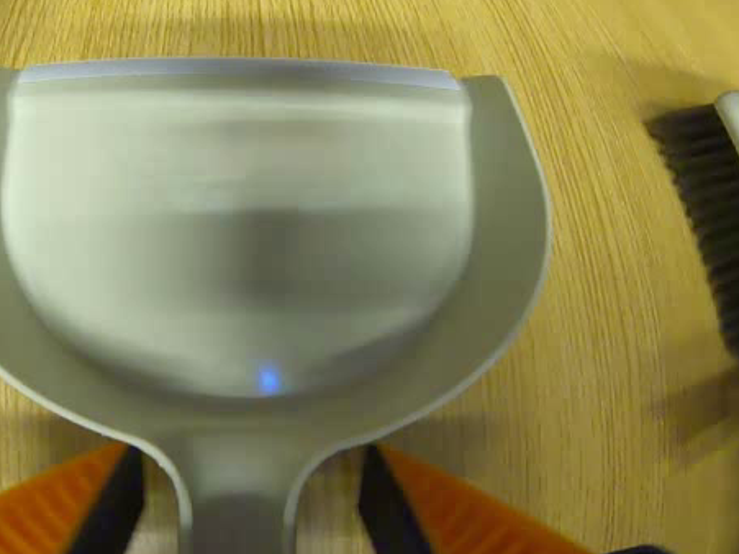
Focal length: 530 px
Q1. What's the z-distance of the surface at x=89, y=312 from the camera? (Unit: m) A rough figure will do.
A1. That's 0.12 meters.

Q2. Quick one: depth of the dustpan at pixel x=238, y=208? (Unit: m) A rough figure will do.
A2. It's about 0.13 meters away.

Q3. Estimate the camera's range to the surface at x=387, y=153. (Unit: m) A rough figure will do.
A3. Around 0.15 meters.

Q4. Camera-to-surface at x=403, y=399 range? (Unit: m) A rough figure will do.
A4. Depth: 0.12 meters.

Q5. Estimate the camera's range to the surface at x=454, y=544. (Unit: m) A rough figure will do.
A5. Looks like 0.08 meters.

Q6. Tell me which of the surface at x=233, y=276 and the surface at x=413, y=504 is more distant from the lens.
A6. The surface at x=233, y=276 is more distant.

